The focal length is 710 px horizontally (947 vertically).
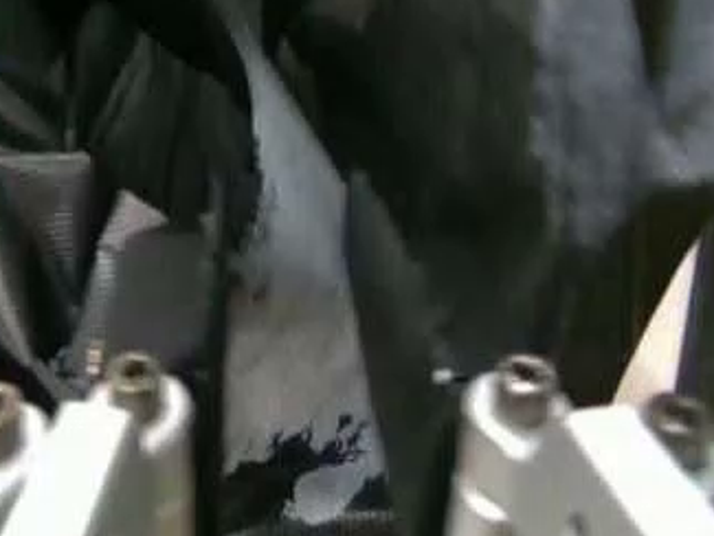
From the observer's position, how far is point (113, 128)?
0.251m

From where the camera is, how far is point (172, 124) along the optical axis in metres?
0.259

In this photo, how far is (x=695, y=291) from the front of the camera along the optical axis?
2.126ft

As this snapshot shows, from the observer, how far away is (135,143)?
257mm
